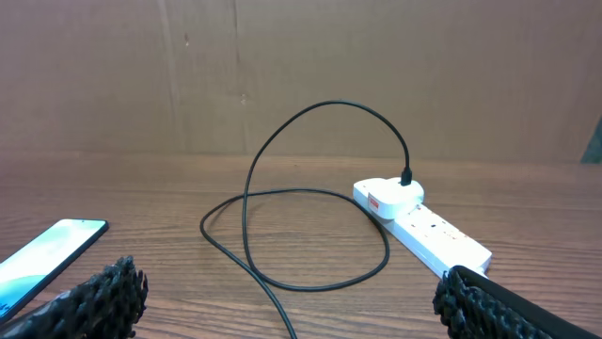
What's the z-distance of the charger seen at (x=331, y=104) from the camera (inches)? 23.2 in
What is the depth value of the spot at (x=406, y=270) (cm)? 34.1 cm
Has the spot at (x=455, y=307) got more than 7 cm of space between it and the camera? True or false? true
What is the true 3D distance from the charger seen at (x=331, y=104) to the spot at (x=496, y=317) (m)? 0.541 m
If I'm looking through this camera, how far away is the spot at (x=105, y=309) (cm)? 7.5 cm
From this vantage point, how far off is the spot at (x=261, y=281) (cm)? 30.6 cm
